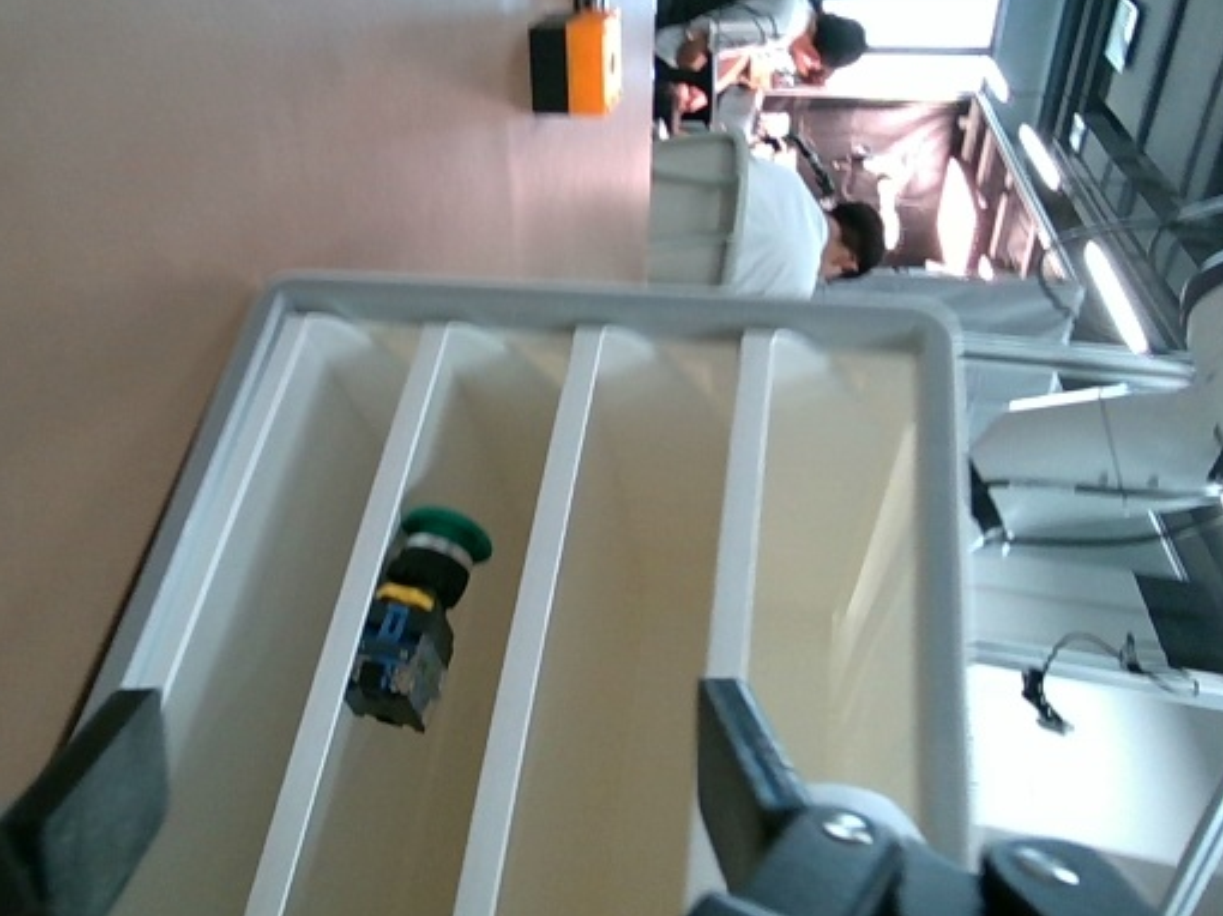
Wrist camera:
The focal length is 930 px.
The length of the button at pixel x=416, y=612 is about 8 cm.
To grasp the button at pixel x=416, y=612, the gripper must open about 3 cm.
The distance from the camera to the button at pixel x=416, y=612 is 34 cm.
